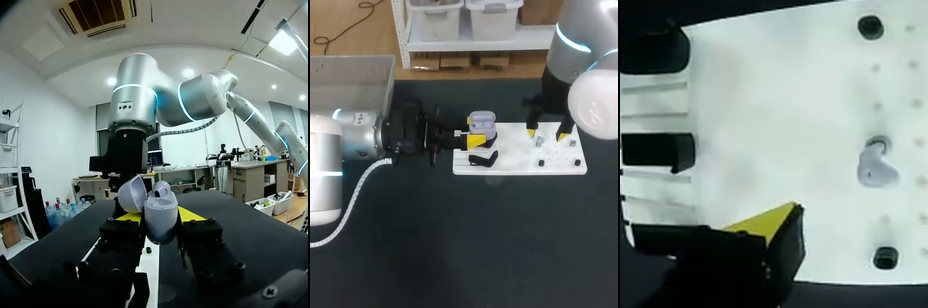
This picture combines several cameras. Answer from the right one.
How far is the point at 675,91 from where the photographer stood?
0.214m

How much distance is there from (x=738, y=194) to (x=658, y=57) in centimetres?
9.4

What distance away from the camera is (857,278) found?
0.175 m

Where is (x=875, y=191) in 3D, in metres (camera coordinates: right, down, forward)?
(0.051, 0.020, 0.165)

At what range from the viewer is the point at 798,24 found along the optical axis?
174 millimetres

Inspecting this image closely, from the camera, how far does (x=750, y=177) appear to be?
0.194m

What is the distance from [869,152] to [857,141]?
0.026 metres

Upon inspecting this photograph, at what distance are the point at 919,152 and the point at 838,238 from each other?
6.5 centimetres

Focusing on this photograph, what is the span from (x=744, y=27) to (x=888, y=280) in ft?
0.547

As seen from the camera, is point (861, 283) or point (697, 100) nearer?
point (861, 283)

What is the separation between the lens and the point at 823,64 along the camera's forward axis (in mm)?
170

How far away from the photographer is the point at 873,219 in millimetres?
167

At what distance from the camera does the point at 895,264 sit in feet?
0.506

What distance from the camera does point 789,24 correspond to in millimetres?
176

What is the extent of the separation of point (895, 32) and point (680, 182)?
0.164 m

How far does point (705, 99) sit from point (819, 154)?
8.0 centimetres

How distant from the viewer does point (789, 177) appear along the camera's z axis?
0.603 feet

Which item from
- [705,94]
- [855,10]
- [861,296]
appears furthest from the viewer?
[705,94]

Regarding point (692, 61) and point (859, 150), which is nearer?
point (859, 150)

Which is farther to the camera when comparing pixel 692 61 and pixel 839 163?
pixel 692 61

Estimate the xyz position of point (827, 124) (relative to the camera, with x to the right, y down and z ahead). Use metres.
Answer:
(0.028, -0.016, 0.172)

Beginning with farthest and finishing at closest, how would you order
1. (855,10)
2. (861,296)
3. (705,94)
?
(705,94)
(861,296)
(855,10)

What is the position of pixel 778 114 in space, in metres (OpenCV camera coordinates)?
(0.003, -0.021, 0.183)
